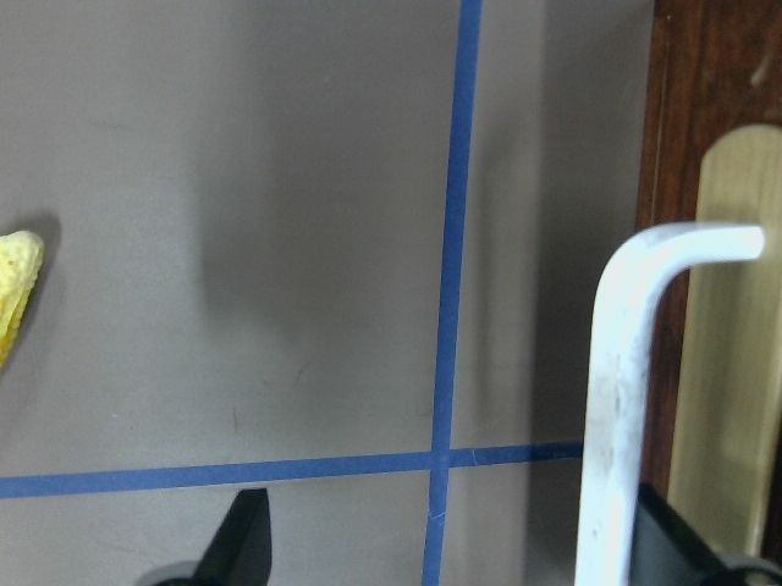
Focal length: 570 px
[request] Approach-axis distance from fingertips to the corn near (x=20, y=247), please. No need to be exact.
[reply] Around 7cm forward.
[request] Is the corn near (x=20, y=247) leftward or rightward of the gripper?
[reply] Confirmed: left.
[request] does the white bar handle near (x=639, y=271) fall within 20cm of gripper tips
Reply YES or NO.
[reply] YES
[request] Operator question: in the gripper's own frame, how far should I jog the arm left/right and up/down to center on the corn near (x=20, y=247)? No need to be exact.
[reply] It's 16cm left and 7cm up.
